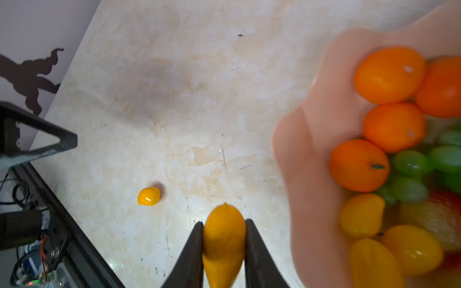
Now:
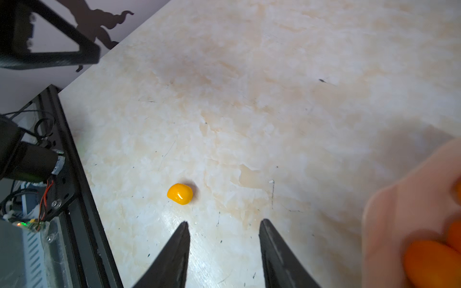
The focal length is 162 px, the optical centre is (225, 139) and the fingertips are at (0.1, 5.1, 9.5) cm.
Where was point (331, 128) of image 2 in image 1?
[258, 77]
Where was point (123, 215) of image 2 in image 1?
[112, 236]
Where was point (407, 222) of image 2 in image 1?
[325, 133]
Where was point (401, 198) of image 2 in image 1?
[309, 115]
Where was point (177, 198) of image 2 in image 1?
[147, 202]
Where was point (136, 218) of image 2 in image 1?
[123, 234]
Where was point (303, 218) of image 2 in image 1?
[253, 170]
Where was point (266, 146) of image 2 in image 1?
[209, 120]
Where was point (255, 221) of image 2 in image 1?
[216, 191]
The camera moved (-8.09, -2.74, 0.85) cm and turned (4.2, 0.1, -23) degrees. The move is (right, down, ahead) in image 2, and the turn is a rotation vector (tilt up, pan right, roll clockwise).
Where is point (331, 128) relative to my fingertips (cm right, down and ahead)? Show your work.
In image 1: (258, 77)
Lens distortion: small
Without the rotation = (258, 77) rotated by (-4.2, -0.1, 23) degrees = (276, 107)
Parallax in x = 276 - 331 = -55 px
Pixels from centre = 276 - 225 = 51 px
Depth = (focal length * move right - pixels from centre * move ahead) / parallax = (162 * (-8.09) - 51 * 0.85) / (-55) = (-1310.58 - 43.35) / (-55) = -1353.93 / (-55) = 24.6 cm
Right of the camera: about 16.2 cm
Down from the camera: about -1.5 cm
From the fingertips = (right, down, depth) - fingertips = (16.2, -1.5, 24.6) - (0.1, 5.1, 9.5) = (16.1, -6.6, 15.1) cm
Between the fingers? no
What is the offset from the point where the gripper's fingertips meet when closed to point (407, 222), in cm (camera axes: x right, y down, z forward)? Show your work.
In image 1: (325, 133)
Lens distortion: small
Without the rotation = (325, 133) rotated by (-4.2, -0.1, 23) degrees = (318, 184)
Parallax in x = 318 - 407 = -89 px
Pixels from centre = 318 - 225 = 93 px
Depth = (focal length * move right - pixels from centre * move ahead) / parallax = (162 * (-8.09) - 93 * 0.85) / (-89) = (-1310.58 - 79.05) / (-89) = -1389.63 / (-89) = 15.6 cm
Right of the camera: about 17.7 cm
Down from the camera: about 7.5 cm
From the fingertips = (right, down, depth) - fingertips = (17.7, 7.5, 15.6) - (0.1, 5.1, 9.5) = (17.6, 2.4, 6.1) cm
Between the fingers? no
